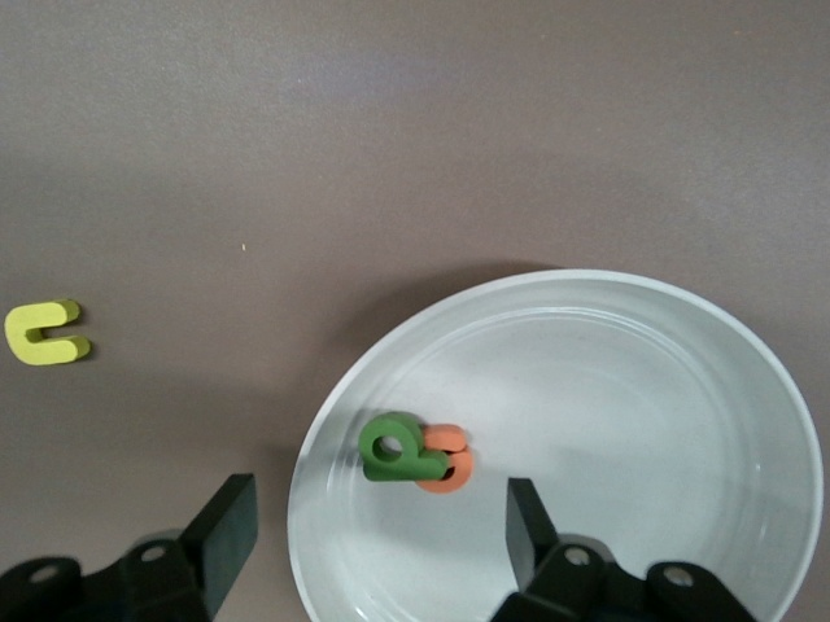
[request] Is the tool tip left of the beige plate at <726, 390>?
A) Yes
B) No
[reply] A)
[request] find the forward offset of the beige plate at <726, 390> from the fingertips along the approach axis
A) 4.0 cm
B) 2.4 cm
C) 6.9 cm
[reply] B)
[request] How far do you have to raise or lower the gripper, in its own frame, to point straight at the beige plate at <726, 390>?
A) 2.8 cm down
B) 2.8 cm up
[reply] B)
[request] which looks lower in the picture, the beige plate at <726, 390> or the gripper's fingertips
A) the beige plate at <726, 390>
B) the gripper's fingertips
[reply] B)
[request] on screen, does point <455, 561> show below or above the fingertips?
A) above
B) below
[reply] B)
